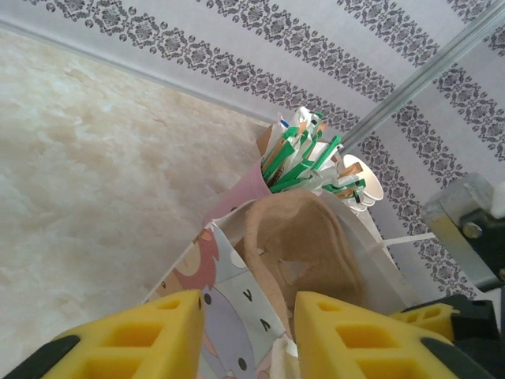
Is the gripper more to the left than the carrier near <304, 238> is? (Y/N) Y
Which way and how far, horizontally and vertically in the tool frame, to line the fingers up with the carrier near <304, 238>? right 4.0cm and down 5.7cm
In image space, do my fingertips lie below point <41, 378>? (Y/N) N
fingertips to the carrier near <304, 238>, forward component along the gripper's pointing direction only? about 11.9cm
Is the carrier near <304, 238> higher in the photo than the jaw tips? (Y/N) Y
